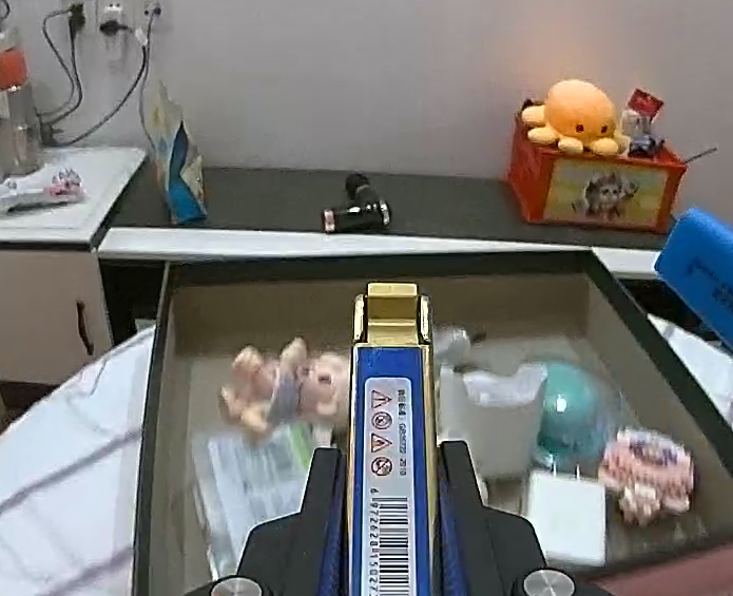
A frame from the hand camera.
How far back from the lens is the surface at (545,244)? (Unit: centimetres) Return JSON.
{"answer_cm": 117.8}

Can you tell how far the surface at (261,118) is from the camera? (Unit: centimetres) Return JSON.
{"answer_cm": 132.3}

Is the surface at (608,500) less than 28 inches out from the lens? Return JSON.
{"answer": true}

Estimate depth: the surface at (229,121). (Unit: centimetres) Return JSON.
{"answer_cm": 132.0}

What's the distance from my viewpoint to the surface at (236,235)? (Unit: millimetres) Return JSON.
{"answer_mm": 1122}

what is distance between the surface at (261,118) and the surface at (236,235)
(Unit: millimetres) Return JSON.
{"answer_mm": 335}

